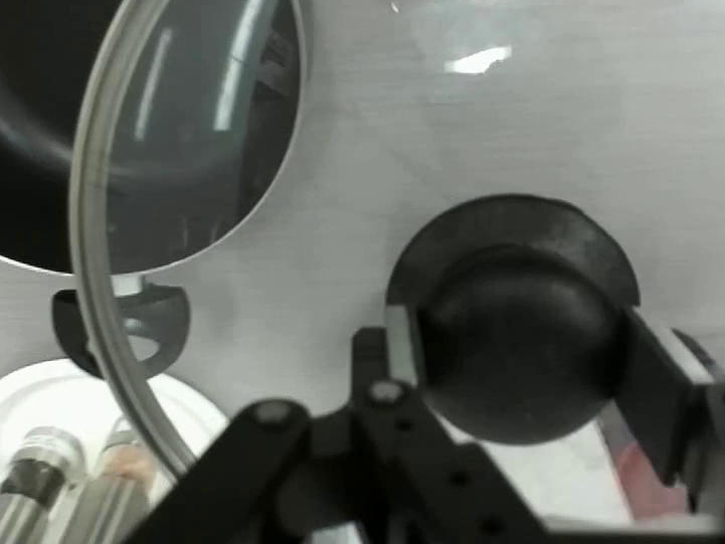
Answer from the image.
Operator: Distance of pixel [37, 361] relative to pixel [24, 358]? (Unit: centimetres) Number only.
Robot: 1.0
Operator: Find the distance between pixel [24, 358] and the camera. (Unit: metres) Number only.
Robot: 0.592
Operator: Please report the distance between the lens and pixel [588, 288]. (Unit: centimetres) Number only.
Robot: 15.9
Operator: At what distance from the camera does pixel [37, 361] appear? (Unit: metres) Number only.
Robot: 0.594
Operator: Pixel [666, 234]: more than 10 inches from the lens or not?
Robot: yep
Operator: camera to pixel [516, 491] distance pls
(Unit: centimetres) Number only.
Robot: 9.4
